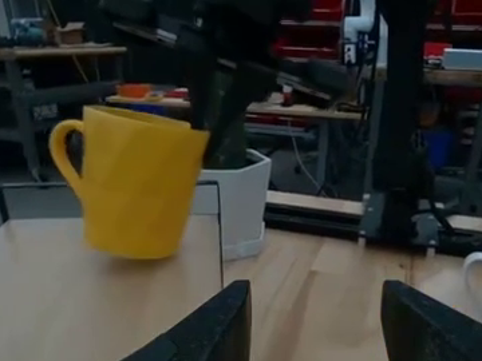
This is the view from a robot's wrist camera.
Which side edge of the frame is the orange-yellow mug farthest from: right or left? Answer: right
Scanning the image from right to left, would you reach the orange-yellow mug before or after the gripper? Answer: after
